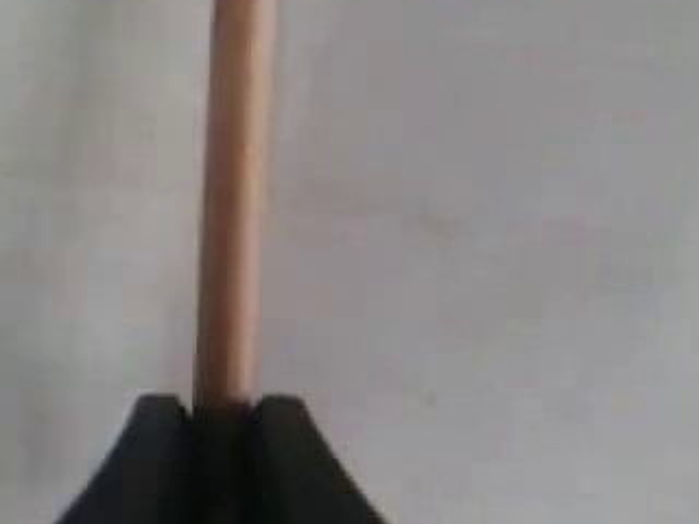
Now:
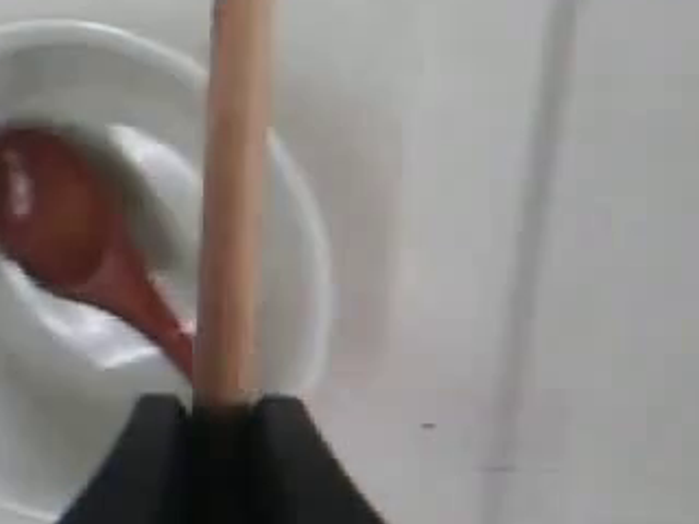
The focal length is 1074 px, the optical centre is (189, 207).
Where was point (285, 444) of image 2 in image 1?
on the gripper
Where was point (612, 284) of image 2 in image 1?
out of view
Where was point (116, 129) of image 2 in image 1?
out of view
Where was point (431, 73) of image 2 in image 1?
out of view
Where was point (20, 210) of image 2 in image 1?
out of view
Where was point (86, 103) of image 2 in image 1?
out of view
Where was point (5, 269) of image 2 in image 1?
out of view
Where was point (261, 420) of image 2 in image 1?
on the gripper
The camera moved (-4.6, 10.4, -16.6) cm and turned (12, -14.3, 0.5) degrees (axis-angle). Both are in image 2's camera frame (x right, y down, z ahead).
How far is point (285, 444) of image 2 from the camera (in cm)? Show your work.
Match in image 1: it moves with the camera, so can't triangulate
Depth by eye ≈ 10.3 cm
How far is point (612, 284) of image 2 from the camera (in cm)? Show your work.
Match in image 1: out of view, so can't triangulate
Depth by eye ≈ 29.0 cm
